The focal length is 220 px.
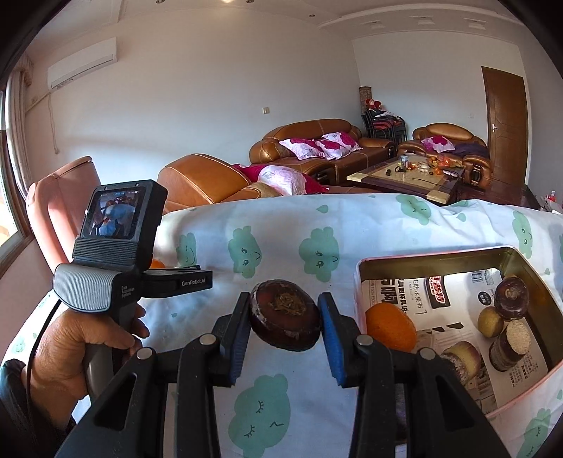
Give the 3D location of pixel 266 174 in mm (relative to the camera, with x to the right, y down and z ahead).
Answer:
(-110, -428, 1302)

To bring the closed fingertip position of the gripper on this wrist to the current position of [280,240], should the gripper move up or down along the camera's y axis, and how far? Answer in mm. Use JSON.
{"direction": "up", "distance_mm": 40}

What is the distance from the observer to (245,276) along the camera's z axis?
0.26m

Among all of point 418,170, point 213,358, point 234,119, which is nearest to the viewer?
point 213,358

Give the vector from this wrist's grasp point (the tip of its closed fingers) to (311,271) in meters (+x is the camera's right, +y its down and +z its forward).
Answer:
(0.030, -0.004, 0.110)

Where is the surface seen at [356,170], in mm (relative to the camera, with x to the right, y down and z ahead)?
(870, -861, 2368)

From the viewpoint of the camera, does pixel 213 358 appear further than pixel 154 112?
No

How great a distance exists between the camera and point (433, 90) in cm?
244.7

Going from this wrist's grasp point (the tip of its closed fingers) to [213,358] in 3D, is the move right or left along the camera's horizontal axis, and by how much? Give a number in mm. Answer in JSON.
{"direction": "left", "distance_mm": 27}

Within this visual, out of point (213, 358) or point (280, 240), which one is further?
point (280, 240)

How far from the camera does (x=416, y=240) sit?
0.643ft

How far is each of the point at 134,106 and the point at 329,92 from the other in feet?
9.90

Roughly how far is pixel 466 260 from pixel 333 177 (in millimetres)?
2118

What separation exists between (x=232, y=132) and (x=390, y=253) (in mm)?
2556

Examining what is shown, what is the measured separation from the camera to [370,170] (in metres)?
1.65

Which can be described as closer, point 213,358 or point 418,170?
point 213,358

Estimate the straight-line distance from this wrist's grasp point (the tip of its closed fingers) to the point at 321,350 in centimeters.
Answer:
6.7

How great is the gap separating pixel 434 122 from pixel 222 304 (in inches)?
175.04

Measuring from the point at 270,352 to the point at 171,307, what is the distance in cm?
14.0

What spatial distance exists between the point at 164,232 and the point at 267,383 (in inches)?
10.87

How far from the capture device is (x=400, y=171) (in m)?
1.54

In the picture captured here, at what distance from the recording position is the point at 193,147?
2046 millimetres

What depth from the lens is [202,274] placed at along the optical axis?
0.21 metres

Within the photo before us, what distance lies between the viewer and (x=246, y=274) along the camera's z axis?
0.26 m

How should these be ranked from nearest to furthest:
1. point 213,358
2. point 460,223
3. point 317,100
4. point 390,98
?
point 213,358 → point 460,223 → point 317,100 → point 390,98

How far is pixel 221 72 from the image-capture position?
1.88m

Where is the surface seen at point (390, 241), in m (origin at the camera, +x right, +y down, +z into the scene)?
(0.110, -0.002, 0.206)
